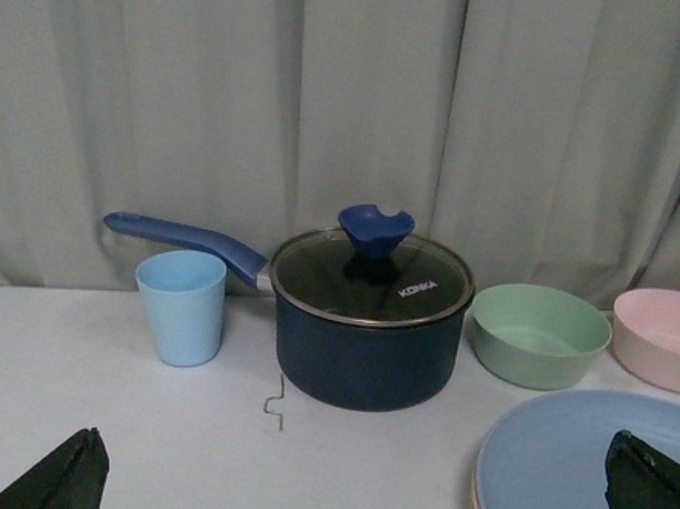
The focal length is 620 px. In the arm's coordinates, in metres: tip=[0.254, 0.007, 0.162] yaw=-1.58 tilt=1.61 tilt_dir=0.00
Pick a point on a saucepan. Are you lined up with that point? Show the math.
Saucepan: pixel (340, 319)
Going straight down, the gripper lands: below the picture
Offset right in the picture: about 0.036 m
Offset up in the picture: about 0.321 m
Picture right, in the arm's axes = (cos(yaw), sin(yaw)) = (cos(-1.58), sin(-1.58)) = (-0.009, -1.000)
Picture up, in the arm's axes = (-sin(yaw), cos(yaw)) = (1.000, -0.009)
Move = offset right * picture right + offset up * picture up = 0.036 * (-0.009, -1.000) + 0.321 * (1.000, -0.009) = (0.321, -0.039) m
Target = tip + move = (0.254, 0.007) + (0.321, -0.039) = (0.575, -0.032) m
Length of the move = sqrt(0.321^2 + (-0.039)^2) = 0.323 m
Lined up (within 0.02 m)? 0.323 >= 0.02, so no
